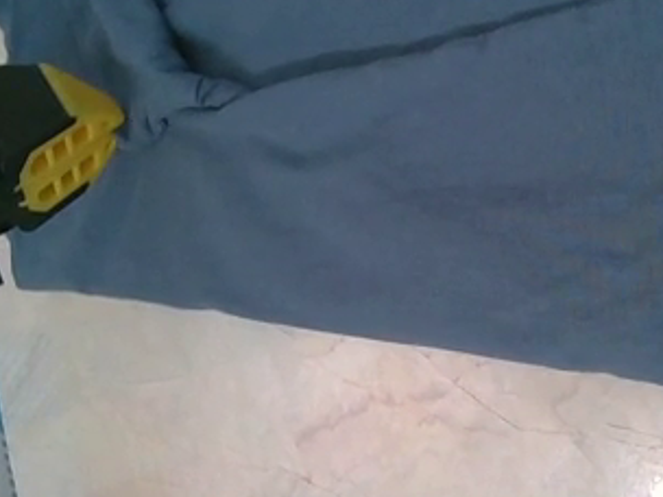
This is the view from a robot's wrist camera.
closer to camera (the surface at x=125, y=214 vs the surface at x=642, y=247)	The surface at x=642, y=247.
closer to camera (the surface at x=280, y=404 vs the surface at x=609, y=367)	The surface at x=609, y=367.
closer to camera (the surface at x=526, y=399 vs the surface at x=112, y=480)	The surface at x=526, y=399.
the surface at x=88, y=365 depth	55.8 cm.
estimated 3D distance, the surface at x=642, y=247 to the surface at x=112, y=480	43.5 cm.
